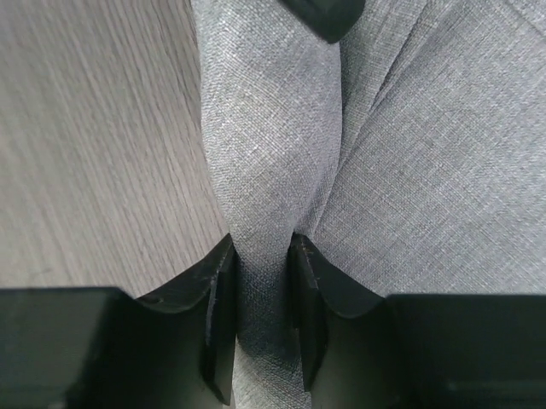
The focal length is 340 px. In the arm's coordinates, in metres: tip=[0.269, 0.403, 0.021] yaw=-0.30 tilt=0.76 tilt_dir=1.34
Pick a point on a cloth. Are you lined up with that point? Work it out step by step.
Cloth: at (389, 144)
Spot straight below the gripper: (268, 244)
Error right in the picture ~ 0.051 m
Error up in the picture ~ 0.044 m
Picture right, in the arm's axes = (cos(yaw), sin(yaw)) = (cos(-0.30), sin(-0.30)) = (0.955, -0.296)
Picture up, in the arm's axes = (-sin(yaw), cos(yaw)) = (0.296, 0.955)
Move = error right * picture right + error up * picture up = 0.051 * (0.955, -0.296) + 0.044 * (0.296, 0.955) = (0.062, 0.027) m
New position = tip + move = (0.269, 0.403) + (0.062, 0.027) = (0.331, 0.430) m
Distance to move = sqrt(0.062**2 + 0.027**2) = 0.068 m
Lined up (within 0.02 m)? 0.068 >= 0.02, so no
